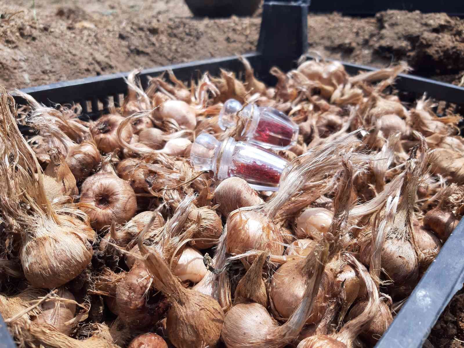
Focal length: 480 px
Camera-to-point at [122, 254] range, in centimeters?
23.3
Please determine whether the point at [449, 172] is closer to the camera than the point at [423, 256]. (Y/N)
N
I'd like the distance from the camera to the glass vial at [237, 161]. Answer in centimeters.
26.2
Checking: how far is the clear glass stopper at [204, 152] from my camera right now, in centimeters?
27.3
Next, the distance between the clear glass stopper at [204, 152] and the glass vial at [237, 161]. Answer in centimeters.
2.2
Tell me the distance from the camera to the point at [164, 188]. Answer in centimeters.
25.8
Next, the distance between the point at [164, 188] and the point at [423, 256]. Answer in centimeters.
13.7
